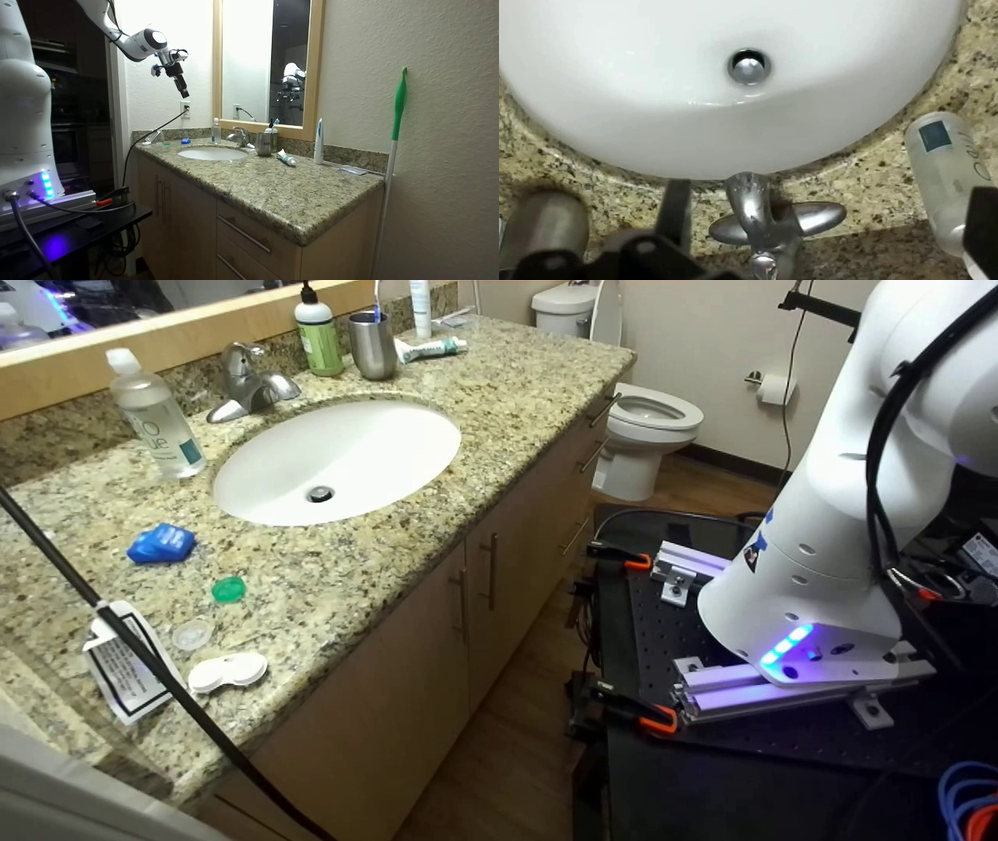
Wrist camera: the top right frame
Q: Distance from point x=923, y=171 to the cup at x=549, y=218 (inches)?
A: My estimate is 14.7 in.
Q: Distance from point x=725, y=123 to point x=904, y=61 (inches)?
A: My estimate is 7.2 in.
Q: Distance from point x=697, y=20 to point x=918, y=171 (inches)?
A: My estimate is 9.5 in.
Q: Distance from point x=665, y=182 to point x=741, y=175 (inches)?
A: My estimate is 5.4 in.
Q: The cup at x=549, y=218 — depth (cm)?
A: About 52.5 cm from the camera.
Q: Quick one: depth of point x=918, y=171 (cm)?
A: Somewhere near 47.1 cm.
